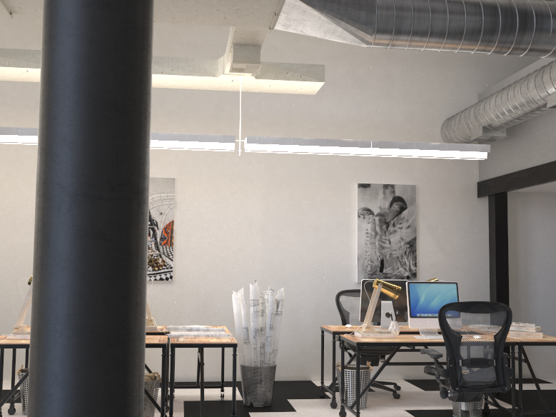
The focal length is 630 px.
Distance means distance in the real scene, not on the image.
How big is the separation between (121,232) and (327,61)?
5.43 m

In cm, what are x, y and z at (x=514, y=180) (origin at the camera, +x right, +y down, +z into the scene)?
(259, -31, 703)

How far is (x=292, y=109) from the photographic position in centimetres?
763

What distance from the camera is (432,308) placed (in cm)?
566

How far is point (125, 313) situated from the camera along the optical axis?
2825 millimetres

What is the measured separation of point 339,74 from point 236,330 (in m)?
3.48

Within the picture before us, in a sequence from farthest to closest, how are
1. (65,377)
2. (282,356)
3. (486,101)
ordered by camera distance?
(282,356), (486,101), (65,377)

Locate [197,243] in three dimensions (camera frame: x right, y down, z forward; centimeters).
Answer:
(-94, 41, 732)

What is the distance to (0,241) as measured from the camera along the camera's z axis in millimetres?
6983

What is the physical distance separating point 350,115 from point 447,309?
11.5ft

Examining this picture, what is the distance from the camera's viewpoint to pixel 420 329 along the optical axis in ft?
18.9

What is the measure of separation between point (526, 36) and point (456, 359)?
7.76 ft

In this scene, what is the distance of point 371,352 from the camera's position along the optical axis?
21.5ft

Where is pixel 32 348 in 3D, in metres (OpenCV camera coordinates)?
(-1.11, 0.63, 2.81)

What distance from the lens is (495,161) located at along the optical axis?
7.51 meters

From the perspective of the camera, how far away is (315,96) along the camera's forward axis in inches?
303

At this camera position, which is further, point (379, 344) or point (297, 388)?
point (297, 388)

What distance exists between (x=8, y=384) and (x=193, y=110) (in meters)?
3.70

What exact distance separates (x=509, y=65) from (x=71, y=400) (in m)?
7.14

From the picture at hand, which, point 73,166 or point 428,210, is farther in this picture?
point 428,210

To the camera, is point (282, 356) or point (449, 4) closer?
point (449, 4)

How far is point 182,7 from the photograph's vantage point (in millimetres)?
4124

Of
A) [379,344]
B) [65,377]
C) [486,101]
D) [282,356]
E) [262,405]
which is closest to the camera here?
[65,377]
